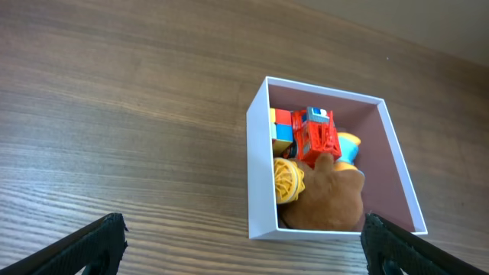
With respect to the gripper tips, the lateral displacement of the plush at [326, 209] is 9.0 centimeters to the right.
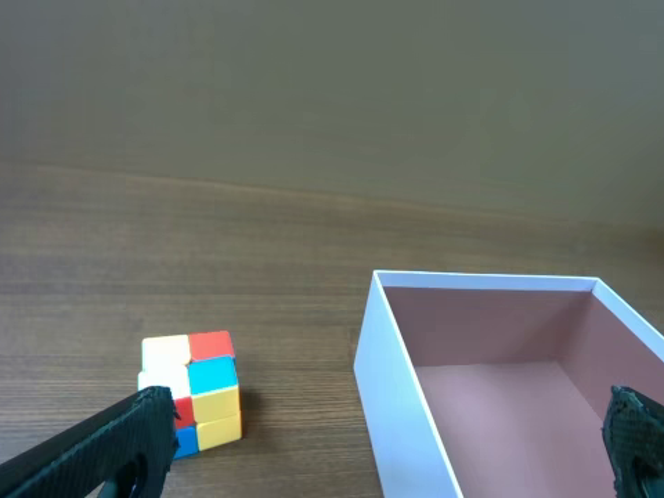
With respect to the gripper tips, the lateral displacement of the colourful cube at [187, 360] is 11.5 centimeters to the left.
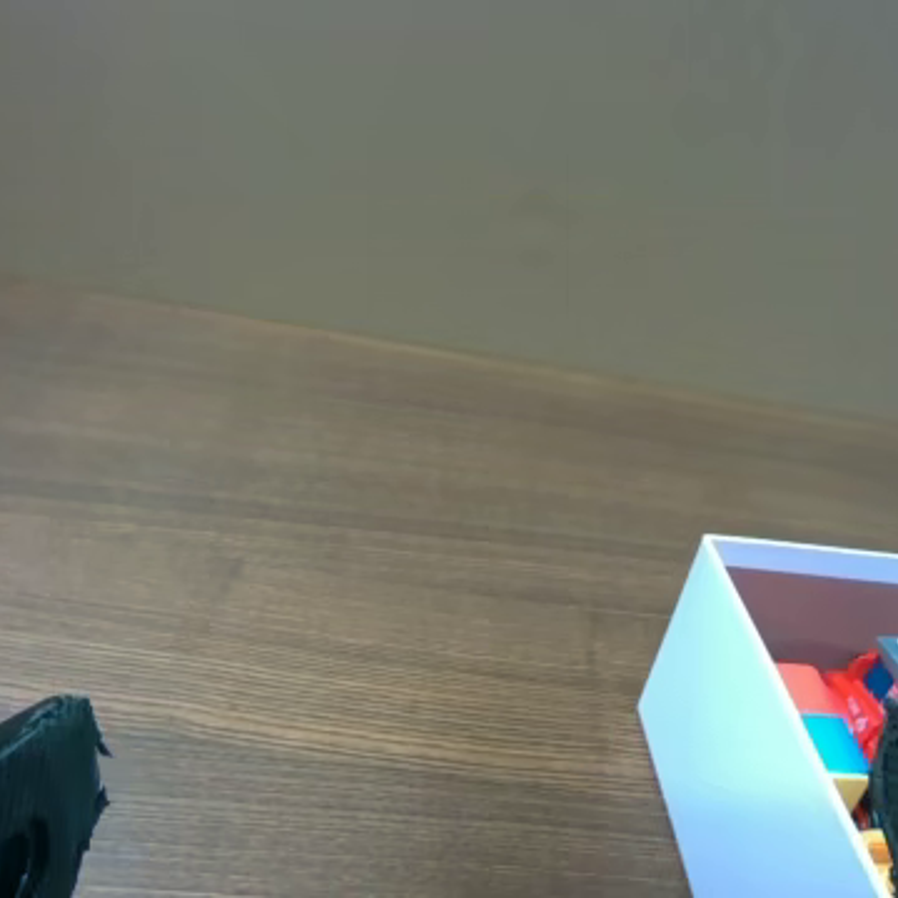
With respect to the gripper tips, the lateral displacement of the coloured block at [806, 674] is 11.7 centimeters to the right.
